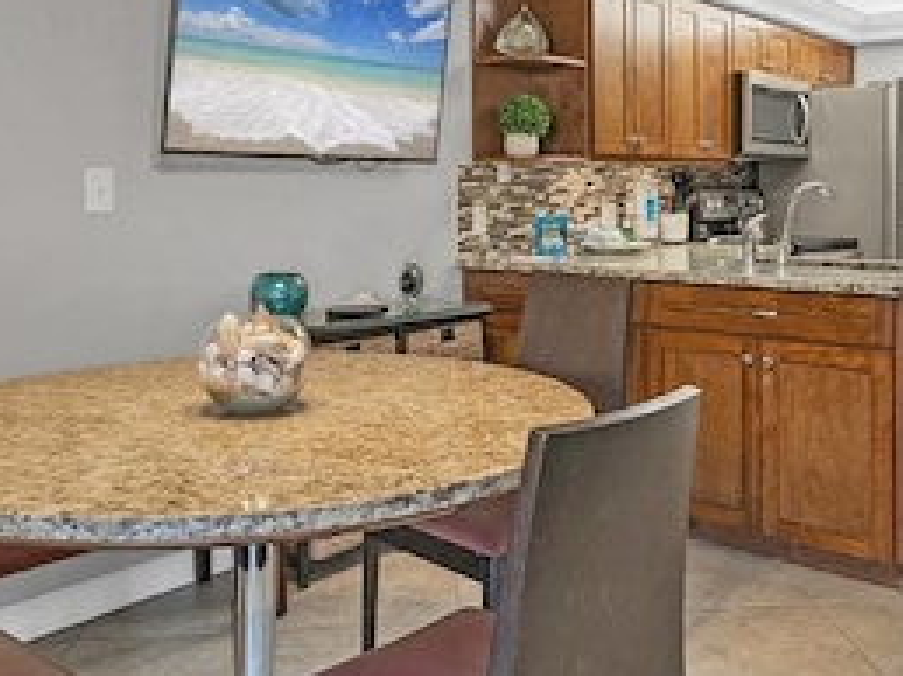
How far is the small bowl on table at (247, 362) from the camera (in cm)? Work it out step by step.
Endpoints: (198, 361), (306, 361)
Actual size ~ 19.0 cm
Size in the image = 306 - 198 = 108 px
Focal length ~ 1020 px
Depth = focal length * actual size / size in the image = 1020 * 19.0 / 108 = 179.4 cm
